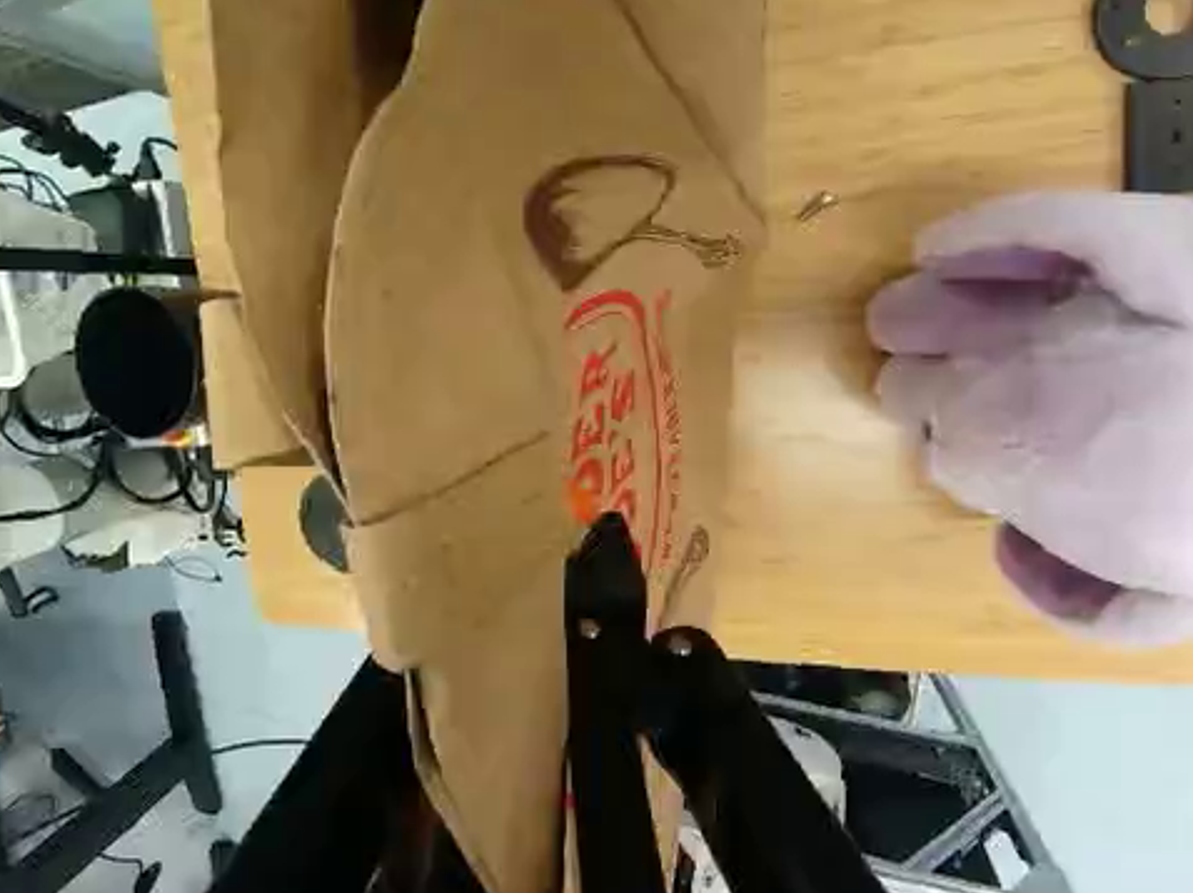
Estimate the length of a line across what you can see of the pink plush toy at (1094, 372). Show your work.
Physical size: about 18.6 cm
Opposite edges: (1094, 193), (1094, 634)
Size in the image = 634 - 193 = 441 px
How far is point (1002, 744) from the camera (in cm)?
107.9
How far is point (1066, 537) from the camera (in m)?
0.231
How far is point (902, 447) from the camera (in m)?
0.392
